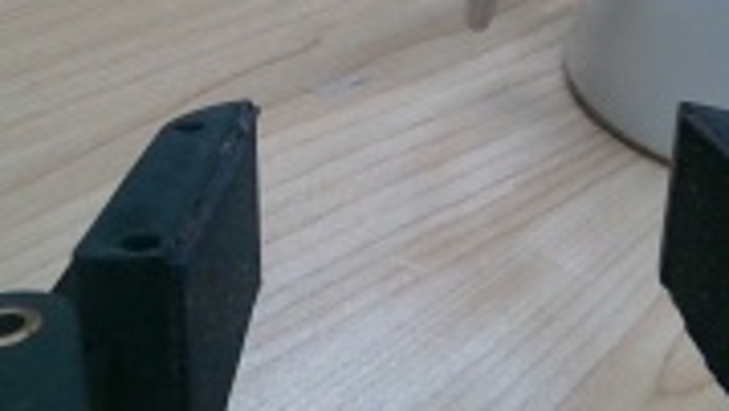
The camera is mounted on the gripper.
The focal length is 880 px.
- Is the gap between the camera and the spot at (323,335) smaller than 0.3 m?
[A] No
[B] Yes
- [B] Yes
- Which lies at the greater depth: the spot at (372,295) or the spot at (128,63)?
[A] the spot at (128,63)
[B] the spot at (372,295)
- [A] the spot at (128,63)
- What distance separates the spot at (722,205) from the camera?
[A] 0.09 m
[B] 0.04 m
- [A] 0.09 m
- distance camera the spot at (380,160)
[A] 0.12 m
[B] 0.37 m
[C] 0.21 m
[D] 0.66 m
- [C] 0.21 m
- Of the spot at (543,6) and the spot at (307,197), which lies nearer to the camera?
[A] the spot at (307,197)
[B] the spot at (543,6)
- [A] the spot at (307,197)
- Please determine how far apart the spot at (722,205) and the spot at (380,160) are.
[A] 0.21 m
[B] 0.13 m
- [B] 0.13 m
